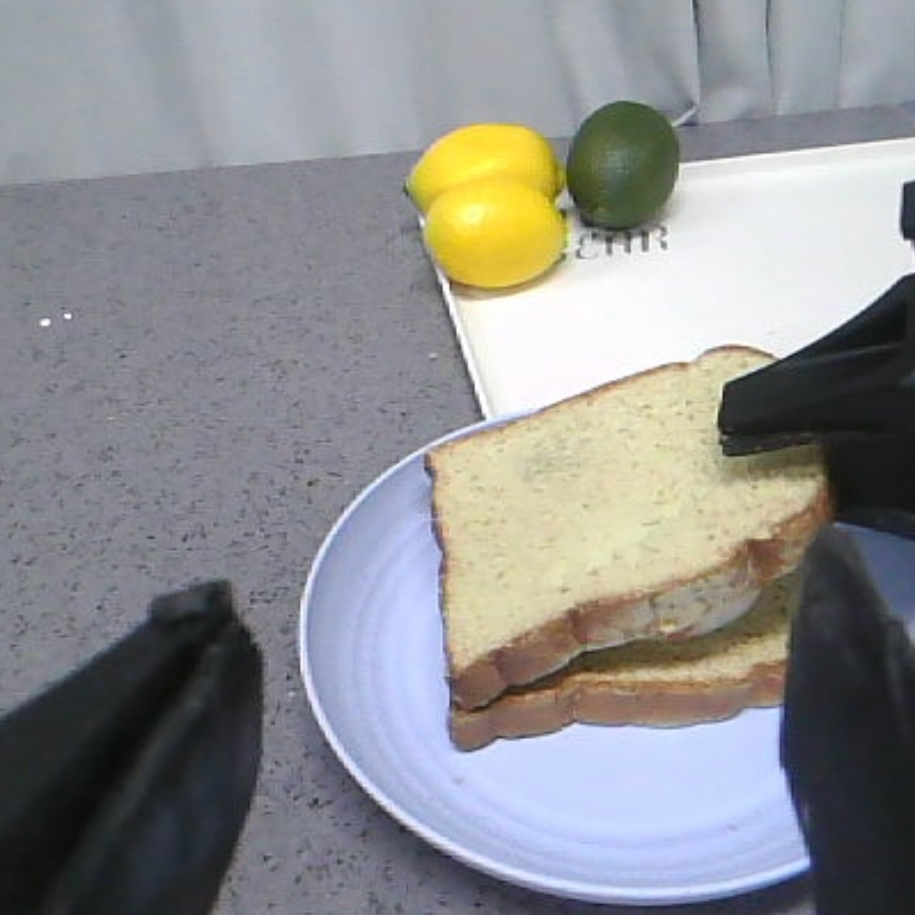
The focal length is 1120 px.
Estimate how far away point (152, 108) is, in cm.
71.6
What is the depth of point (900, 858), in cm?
8.9
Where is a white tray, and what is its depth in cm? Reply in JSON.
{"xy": [769, 248], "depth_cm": 64.8}
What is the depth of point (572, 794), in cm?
35.8
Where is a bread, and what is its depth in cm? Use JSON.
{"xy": [597, 524], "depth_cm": 37.1}
